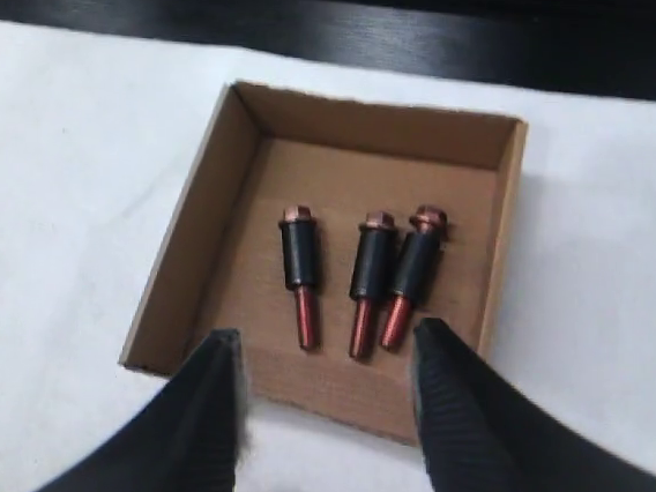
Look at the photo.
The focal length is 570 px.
the point at column 211, row 62 vs the point at column 246, row 304 closest: the point at column 246, row 304
which farther the point at column 51, row 80 or the cardboard box at pixel column 372, row 131: the point at column 51, row 80
dist the cardboard box at pixel column 372, row 131 to the point at column 35, row 414: 0.228 meters
